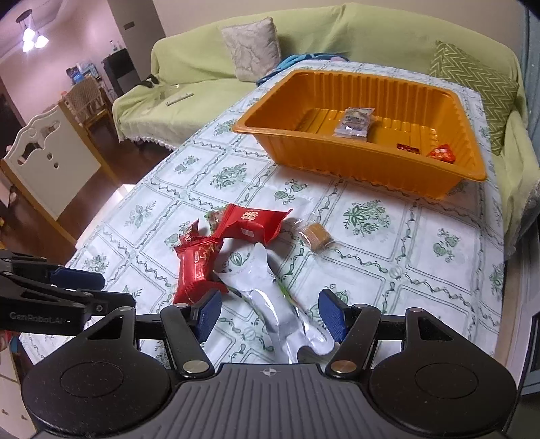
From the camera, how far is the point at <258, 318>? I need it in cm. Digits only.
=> 20.0
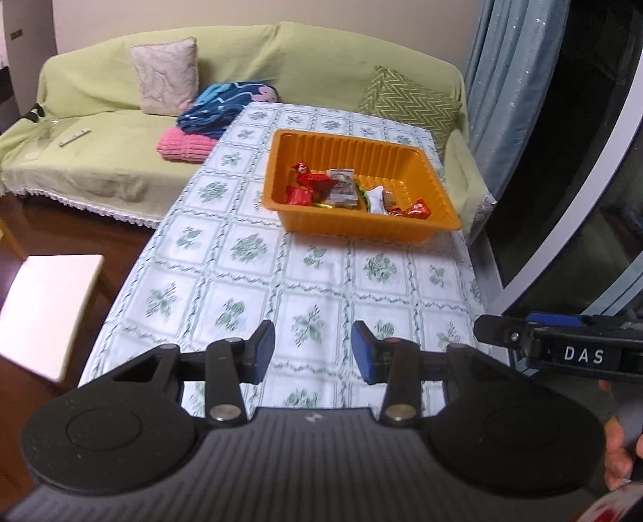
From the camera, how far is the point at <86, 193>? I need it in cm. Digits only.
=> 118.7
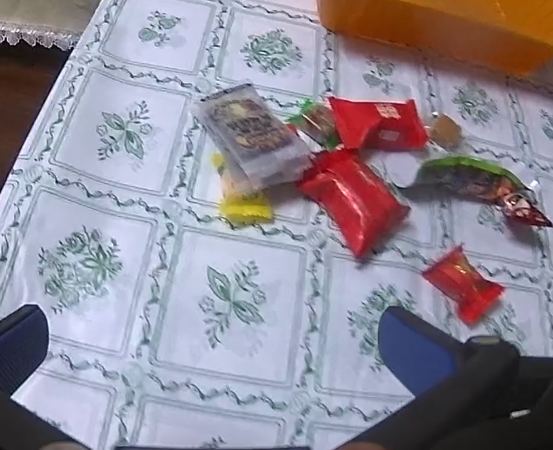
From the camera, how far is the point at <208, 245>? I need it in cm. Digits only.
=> 29.2
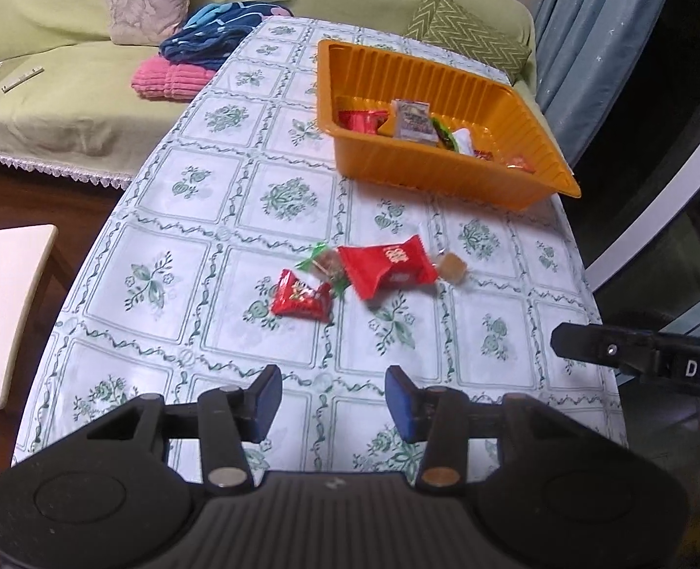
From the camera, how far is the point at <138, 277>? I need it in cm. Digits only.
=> 22.9
